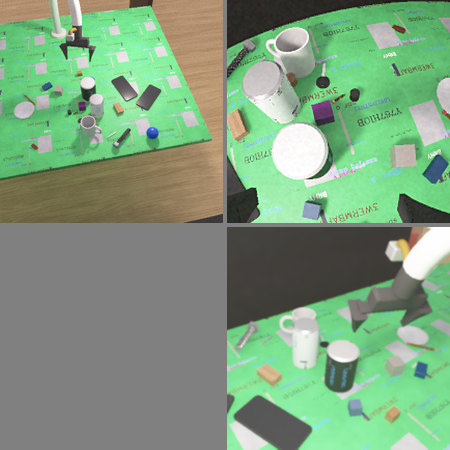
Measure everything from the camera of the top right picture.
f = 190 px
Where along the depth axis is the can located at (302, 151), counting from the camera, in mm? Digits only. 220
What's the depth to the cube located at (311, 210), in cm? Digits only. 26.8
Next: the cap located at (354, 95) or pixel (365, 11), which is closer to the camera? cap located at (354, 95)
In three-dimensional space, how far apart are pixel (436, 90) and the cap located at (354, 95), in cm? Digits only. 18.3
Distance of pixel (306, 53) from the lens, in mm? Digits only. 327
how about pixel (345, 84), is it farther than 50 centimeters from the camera no
